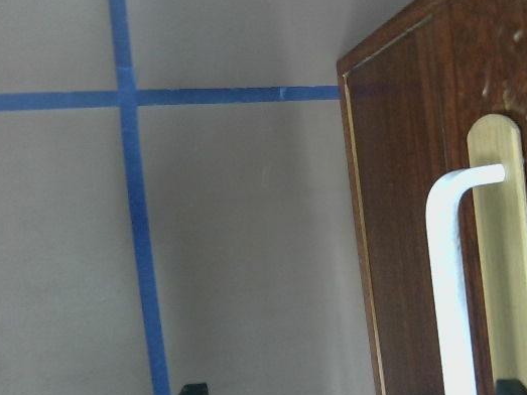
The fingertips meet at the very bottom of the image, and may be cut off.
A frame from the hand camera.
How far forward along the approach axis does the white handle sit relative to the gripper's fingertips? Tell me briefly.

The white handle: 37mm.

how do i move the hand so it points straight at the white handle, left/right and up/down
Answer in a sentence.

Correction is 40mm to the right and 62mm up.

